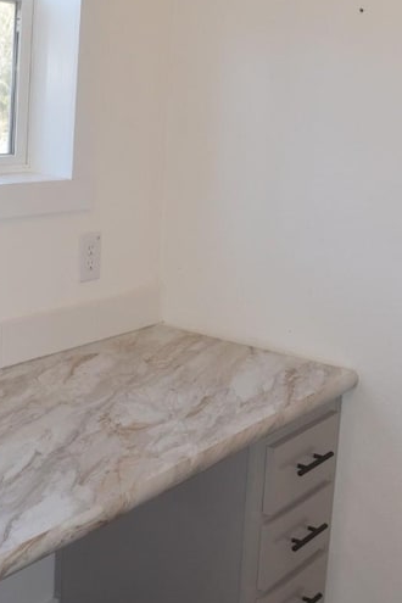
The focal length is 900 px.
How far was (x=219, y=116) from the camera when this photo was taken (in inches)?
97.1

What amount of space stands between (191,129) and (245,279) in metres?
0.45

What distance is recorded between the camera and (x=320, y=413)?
2280 millimetres

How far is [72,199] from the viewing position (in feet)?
7.49

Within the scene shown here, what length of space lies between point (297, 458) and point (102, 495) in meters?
0.71

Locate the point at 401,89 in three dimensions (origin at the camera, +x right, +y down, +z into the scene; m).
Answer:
(0.49, -0.52, 2.16)

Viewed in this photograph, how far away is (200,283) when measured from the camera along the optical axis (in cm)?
259

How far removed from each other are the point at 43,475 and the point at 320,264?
997mm

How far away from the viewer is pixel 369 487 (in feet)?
7.81

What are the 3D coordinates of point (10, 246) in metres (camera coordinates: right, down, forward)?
(-0.46, -0.13, 2.16)

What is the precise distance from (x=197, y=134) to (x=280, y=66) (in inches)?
12.8

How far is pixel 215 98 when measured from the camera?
247 cm

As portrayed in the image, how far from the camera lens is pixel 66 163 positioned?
226 cm

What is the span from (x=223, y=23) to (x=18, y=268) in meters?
0.88

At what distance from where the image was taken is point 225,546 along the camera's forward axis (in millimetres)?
2124

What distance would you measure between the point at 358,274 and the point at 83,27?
0.94 m

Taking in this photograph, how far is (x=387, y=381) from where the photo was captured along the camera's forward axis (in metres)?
2.30

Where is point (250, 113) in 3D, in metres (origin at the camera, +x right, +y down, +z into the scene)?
(0.13, -0.51, 2.41)
